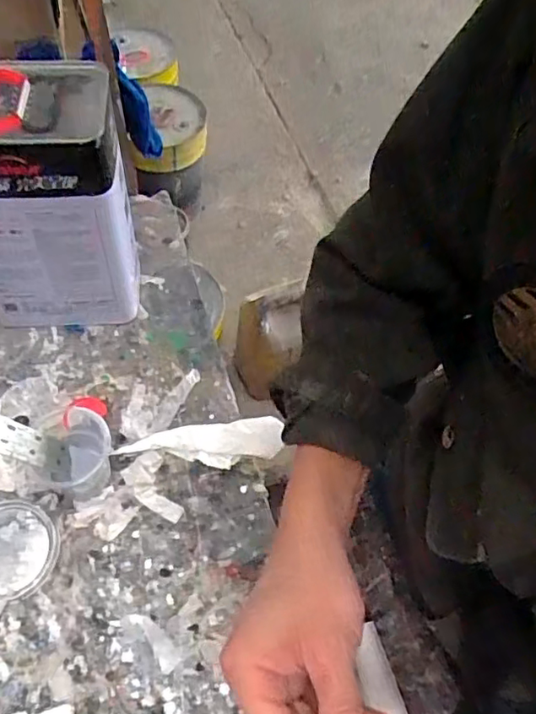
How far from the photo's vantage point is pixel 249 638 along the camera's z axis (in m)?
0.284

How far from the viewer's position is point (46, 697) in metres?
0.467

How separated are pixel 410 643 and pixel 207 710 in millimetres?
233

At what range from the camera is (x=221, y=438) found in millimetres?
597

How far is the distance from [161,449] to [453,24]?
2356 millimetres

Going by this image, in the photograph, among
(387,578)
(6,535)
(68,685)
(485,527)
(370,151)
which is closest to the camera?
(485,527)

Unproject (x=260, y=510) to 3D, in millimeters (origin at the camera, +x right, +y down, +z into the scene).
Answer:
(-8, 154, 577)

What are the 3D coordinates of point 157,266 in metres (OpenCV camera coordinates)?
(-0.140, -0.114, 0.720)

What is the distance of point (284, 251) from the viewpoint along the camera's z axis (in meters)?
1.826

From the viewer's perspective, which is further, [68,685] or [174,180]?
[174,180]

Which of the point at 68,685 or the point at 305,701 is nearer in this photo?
the point at 305,701

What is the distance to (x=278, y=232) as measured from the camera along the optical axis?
1.831 metres

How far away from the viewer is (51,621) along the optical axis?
1.626 ft

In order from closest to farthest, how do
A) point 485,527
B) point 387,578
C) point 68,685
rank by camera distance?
1. point 485,527
2. point 68,685
3. point 387,578

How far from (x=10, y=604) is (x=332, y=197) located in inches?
65.33

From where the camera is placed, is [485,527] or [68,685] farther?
[68,685]

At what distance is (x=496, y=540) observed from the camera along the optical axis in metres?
0.344

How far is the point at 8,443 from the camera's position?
485 millimetres

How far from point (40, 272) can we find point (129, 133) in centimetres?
55.7

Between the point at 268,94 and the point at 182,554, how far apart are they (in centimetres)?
178.0

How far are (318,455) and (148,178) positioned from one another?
133.2cm

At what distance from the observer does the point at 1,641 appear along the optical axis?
1.595ft

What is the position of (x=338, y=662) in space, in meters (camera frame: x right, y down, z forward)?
(0.033, 0.147, 0.276)
